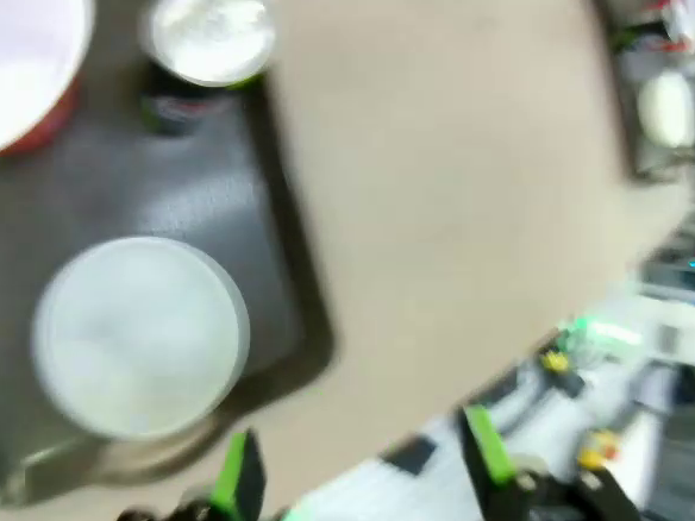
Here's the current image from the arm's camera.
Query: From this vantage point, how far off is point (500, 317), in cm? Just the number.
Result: 42.5
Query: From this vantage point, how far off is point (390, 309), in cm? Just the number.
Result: 36.4
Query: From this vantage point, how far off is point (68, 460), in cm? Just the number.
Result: 22.2
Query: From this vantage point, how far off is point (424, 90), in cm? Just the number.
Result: 35.4
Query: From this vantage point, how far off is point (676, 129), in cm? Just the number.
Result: 51.7
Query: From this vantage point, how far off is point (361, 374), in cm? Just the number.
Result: 35.9
